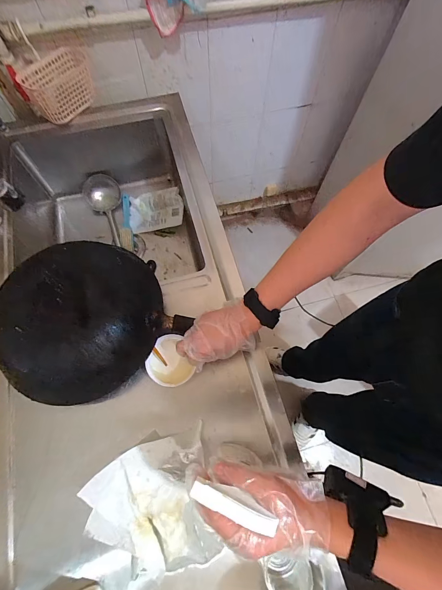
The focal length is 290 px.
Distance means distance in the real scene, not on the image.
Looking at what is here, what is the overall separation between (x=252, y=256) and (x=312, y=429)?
3.047ft

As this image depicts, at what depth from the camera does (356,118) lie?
97.3cm

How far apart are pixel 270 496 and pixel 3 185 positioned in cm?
65.5

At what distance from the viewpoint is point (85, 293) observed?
48.0 cm

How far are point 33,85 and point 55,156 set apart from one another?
0.550 ft

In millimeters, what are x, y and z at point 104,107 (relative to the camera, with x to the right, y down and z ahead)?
(-331, -530, 809)

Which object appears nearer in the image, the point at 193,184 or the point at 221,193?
the point at 193,184

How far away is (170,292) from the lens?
2.007 ft

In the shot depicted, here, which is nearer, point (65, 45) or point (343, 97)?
point (65, 45)

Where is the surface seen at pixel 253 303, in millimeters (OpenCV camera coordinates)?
(52, 14, 453)

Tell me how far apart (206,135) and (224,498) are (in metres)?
1.152

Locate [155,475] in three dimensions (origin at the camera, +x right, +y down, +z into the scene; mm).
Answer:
(-105, 287, 454)

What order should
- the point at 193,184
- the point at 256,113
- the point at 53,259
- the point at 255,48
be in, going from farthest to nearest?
the point at 256,113 > the point at 255,48 > the point at 193,184 > the point at 53,259

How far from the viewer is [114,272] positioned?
1.761 ft

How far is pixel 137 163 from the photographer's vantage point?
942 millimetres

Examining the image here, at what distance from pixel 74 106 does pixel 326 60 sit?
794mm

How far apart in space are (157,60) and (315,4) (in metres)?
0.453

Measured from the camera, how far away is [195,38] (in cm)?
78.0

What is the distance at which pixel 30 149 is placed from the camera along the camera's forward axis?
0.796 m

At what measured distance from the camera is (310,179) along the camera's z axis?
1.398 meters

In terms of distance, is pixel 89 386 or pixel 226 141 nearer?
pixel 89 386

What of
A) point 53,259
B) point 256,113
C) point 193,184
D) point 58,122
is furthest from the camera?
point 256,113

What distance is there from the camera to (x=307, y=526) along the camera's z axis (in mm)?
289
